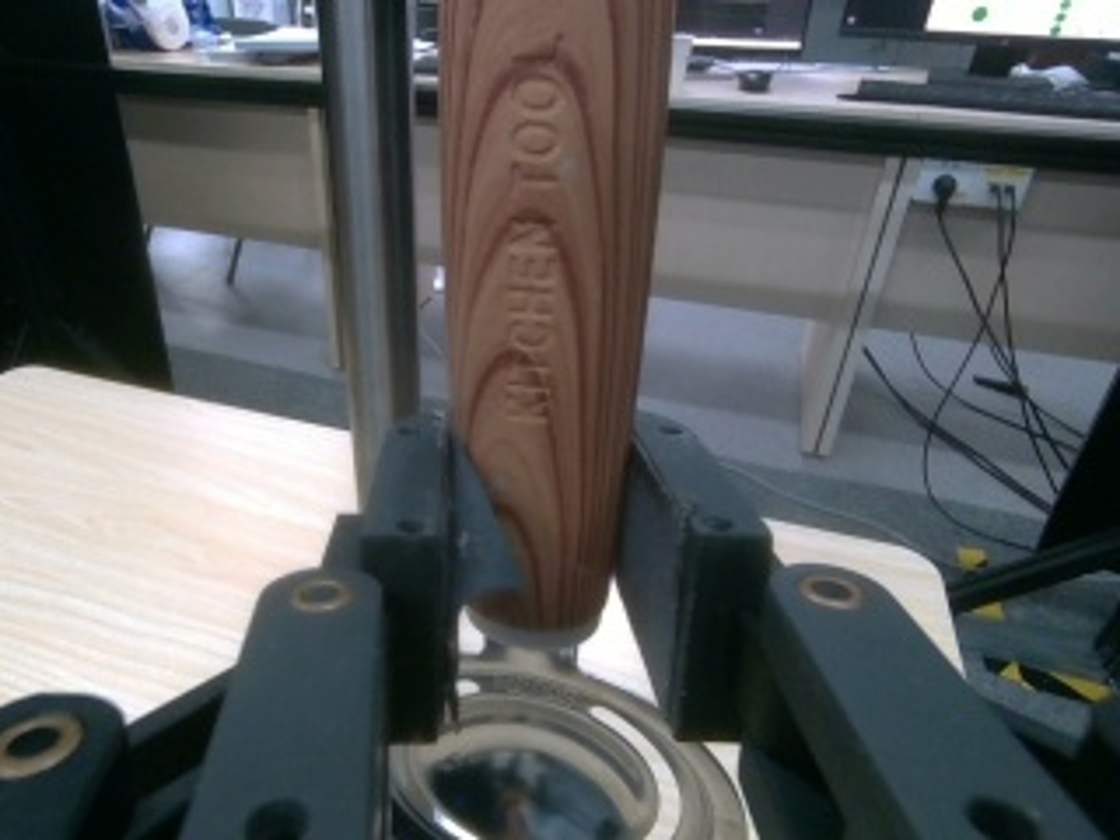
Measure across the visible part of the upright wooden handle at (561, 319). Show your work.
Actual size ~ 2.3 cm
Endpoints: (447, 316), (642, 322)
Size in the image = sqrt((642 - 447)**2 + (322 - 316)**2) = 195 px
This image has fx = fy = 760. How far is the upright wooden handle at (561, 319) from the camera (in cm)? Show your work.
Depth = focal length * actual size / size in the image = 760 * 2.3 / 195 = 9.0 cm
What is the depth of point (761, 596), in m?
0.077
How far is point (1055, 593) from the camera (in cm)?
142.0
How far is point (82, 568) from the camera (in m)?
0.469
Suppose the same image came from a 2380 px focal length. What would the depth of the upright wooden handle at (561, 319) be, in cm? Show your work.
Depth = focal length * actual size / size in the image = 2380 * 2.3 / 195 = 28.1 cm
